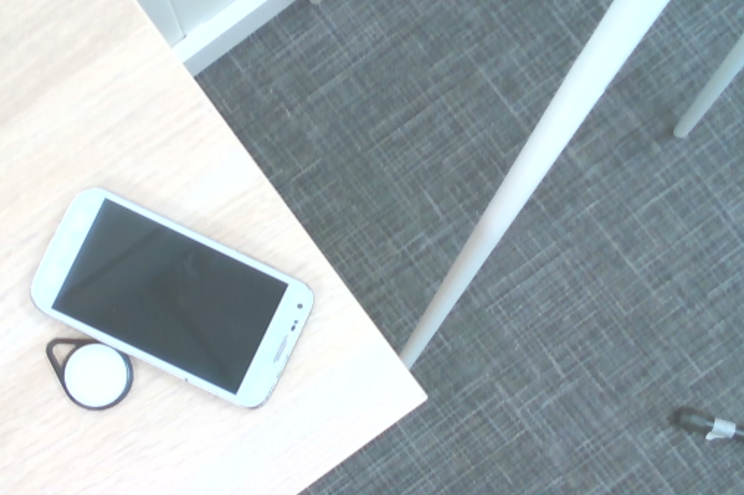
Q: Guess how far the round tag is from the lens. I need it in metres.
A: 0.466
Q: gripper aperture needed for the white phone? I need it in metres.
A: 0.070
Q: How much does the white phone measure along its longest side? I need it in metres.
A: 0.138
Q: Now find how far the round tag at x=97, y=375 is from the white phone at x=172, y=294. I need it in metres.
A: 0.058
